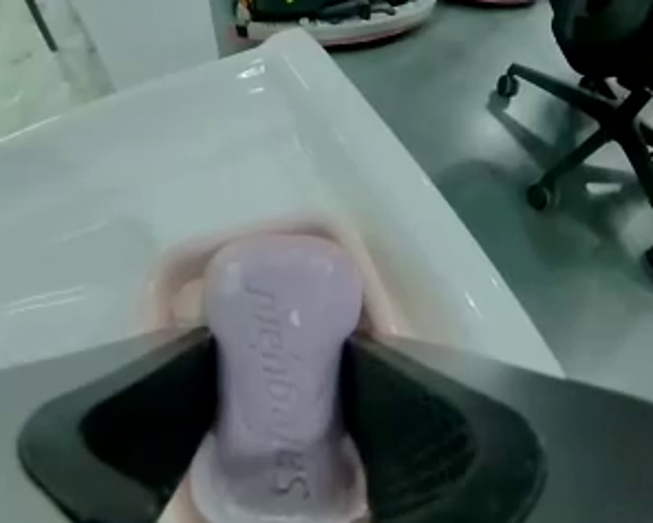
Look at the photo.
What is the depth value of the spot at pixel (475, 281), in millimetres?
126
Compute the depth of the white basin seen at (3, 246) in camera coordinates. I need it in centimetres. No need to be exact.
13
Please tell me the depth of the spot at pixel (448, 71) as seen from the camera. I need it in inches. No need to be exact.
36
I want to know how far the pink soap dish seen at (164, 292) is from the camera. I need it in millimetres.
114
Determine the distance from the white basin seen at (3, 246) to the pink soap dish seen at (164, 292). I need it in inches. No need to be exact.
4
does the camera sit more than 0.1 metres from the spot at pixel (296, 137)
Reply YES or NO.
YES.
